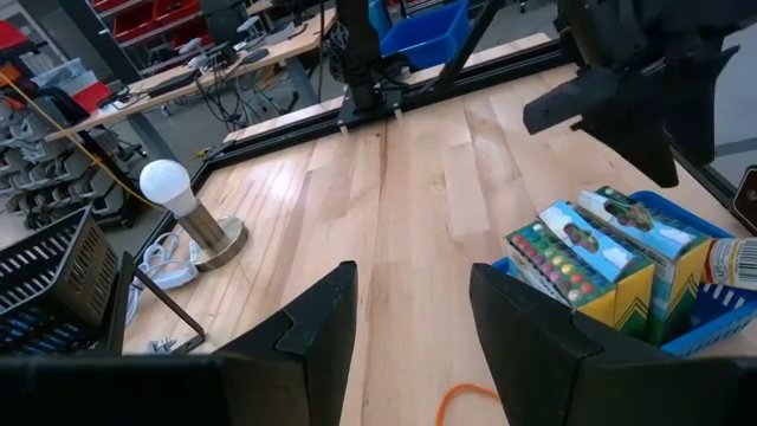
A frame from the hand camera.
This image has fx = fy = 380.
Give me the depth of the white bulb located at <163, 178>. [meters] 0.480 meters.
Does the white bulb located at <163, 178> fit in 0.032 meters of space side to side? No.
